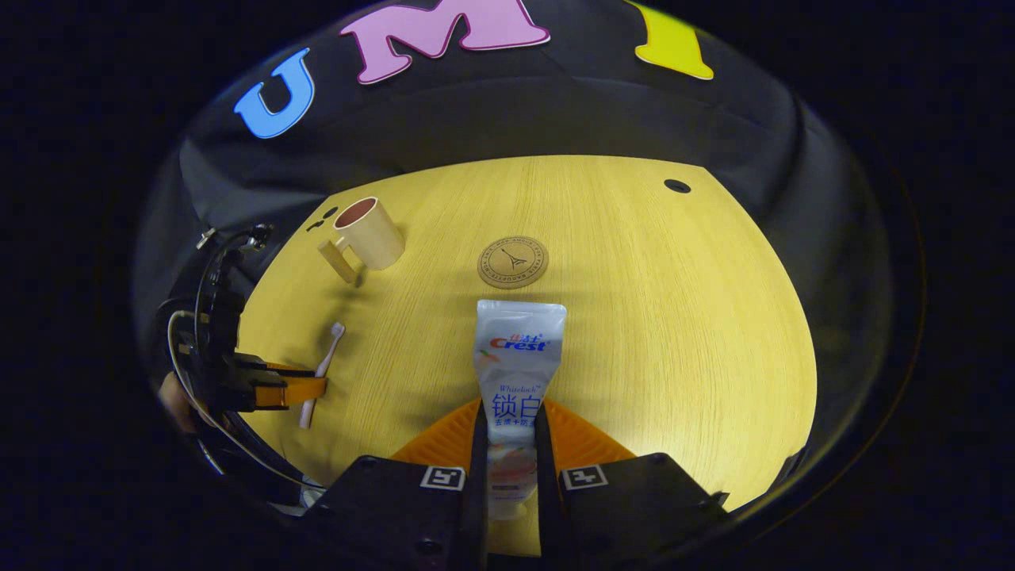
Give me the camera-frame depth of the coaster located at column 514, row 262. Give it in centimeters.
About 31.2 cm
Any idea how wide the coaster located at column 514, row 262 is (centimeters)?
About 8.5 cm
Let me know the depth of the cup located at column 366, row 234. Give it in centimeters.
About 29.8 cm
